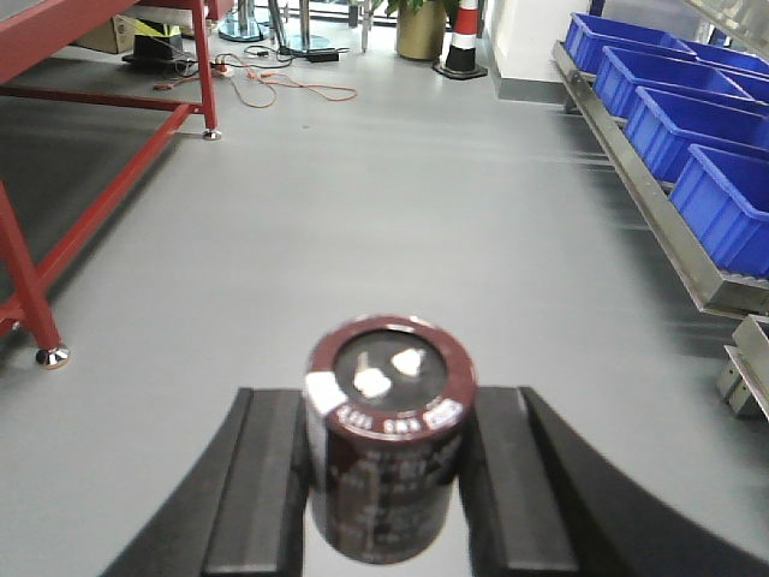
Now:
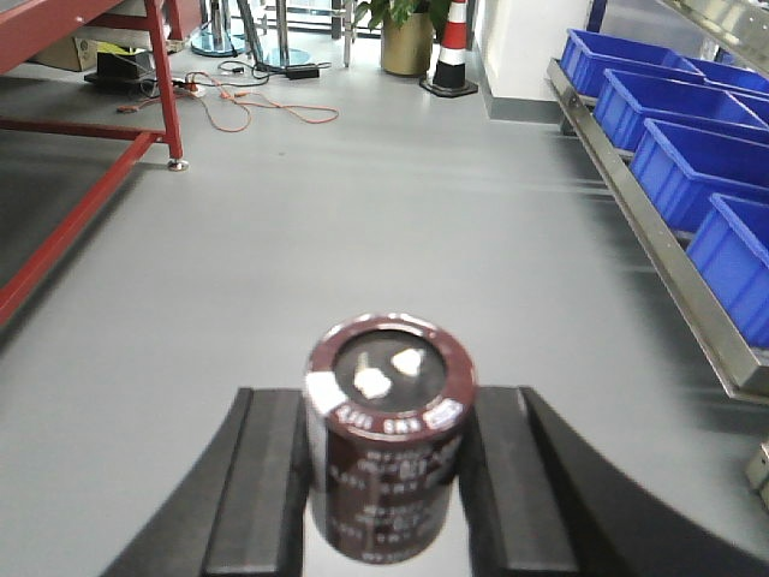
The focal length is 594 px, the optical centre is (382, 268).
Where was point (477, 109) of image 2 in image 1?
[486, 91]
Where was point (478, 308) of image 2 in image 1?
[485, 257]
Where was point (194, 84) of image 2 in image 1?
[223, 65]
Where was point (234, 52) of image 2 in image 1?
[260, 37]
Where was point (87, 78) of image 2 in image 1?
[125, 59]
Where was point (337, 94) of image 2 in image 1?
[355, 75]
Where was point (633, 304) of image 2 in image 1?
[626, 256]
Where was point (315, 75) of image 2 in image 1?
[334, 58]
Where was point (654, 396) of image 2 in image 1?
[641, 329]
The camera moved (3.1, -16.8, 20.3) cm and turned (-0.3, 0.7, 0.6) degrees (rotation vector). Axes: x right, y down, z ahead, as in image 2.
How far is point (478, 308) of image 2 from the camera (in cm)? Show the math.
Same point in image 1: (485, 257)
Lens distortion: small
With the camera's turn undone = (485, 257) rotated by (0.3, -0.7, -0.6) degrees = (477, 253)
Parallax in y = 253 - 308 = -55 px
Pixels from centre = 253 - 268 = -15 px
Depth = (focal length * move down - pixels from centre * move ahead) / parallax = (594 * (-16.8) - (-15) * 20.3) / (-55) = (-9979.2 - (-304.5)) / (-55) = -9674.7 / (-55) = 175.9 cm
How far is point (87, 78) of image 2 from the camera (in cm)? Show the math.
Same point in image 1: (125, 59)
Lens distortion: small
With the camera's turn undone = (125, 59) rotated by (0.3, -0.7, -0.6) degrees = (114, 57)
Parallax in x = 114 - 87 = 27 px
Pixels from centre = 114 - 382 = -268 px
Depth = (focal length * move right - pixels from centre * move ahead) / parallax = (594 * 3.1 - (-268) * 20.3) / 27 = (1841.4 - (-5440.4)) / 27 = 7281.8 / 27 = 269.7 cm
